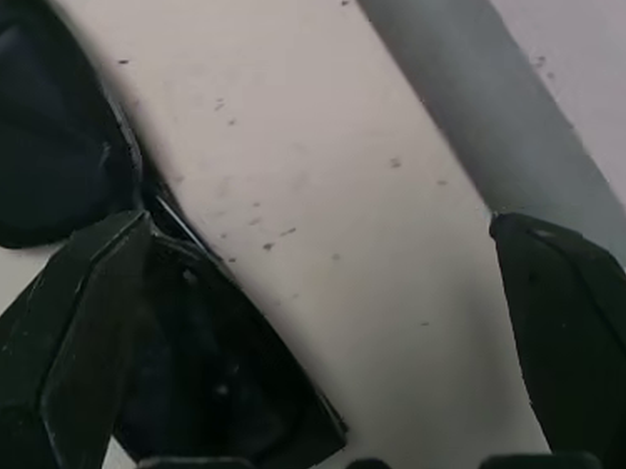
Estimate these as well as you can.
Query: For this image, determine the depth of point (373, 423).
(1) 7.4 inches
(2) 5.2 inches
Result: (1)
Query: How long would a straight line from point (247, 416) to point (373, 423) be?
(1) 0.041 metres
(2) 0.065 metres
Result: (1)
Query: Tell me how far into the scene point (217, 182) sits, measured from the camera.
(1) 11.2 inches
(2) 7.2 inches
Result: (2)
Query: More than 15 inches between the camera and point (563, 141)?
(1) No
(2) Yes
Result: (1)
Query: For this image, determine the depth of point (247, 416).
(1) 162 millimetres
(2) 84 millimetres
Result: (1)
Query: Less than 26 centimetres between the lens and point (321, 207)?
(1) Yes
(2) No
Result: (1)
